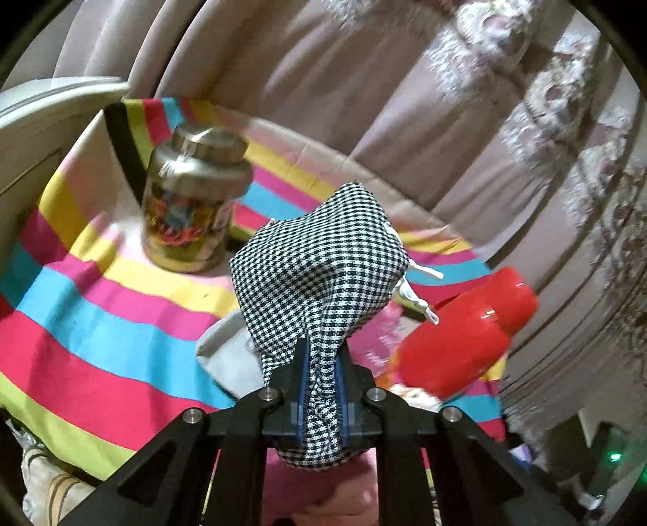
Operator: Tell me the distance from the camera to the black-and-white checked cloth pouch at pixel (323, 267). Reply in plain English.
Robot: From the lens, the black-and-white checked cloth pouch at pixel (323, 267) is about 4.4 inches away.
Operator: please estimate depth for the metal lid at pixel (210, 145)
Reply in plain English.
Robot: The distance from the camera to the metal lid at pixel (210, 145) is 8.4 inches.
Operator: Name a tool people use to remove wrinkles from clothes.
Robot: An iron
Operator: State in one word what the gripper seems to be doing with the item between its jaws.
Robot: Grasping
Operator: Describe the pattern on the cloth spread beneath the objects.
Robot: It has bright multicolored stripes, including pink, blue and yellow.
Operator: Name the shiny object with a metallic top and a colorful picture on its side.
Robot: A jar or canister
